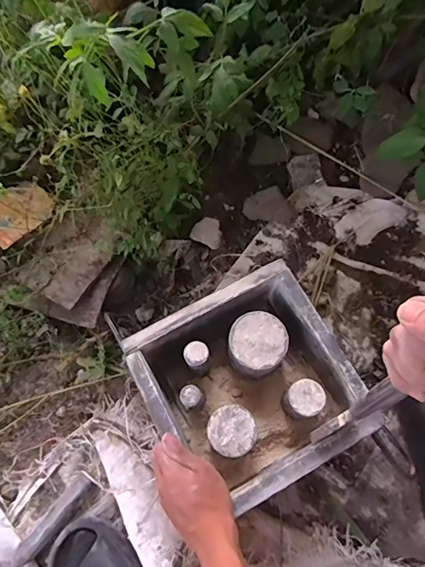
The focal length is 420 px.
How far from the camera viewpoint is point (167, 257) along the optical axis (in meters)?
0.716

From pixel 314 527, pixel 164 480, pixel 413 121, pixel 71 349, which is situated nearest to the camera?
pixel 164 480

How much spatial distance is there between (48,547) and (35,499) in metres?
0.064

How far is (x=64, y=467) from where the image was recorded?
1.985ft

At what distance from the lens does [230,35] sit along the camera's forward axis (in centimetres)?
60.7

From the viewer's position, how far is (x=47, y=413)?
633 mm

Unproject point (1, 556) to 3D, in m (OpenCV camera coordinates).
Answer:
(-0.279, 0.362, 0.560)

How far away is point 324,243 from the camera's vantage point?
2.373 feet

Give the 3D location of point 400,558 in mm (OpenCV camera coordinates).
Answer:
(248, 362, 557)

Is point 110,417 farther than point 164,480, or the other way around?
point 110,417

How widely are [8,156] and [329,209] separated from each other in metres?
0.536

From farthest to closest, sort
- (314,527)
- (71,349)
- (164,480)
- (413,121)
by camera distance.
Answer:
(71,349) → (314,527) → (413,121) → (164,480)

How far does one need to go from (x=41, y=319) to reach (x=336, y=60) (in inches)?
23.49

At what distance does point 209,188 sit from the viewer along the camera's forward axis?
2.393 feet

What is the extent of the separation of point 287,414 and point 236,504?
0.465 ft

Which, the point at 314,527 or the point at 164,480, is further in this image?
the point at 314,527

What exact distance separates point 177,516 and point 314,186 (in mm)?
543

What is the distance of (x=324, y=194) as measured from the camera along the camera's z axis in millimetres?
723

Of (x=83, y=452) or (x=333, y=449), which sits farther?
(x=83, y=452)

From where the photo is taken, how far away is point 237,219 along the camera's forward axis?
0.729 m

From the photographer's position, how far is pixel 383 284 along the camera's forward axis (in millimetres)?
690

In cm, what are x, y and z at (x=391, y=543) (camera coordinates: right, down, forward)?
(23.9, 34.8, 56.7)

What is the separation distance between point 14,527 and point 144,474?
0.193 m
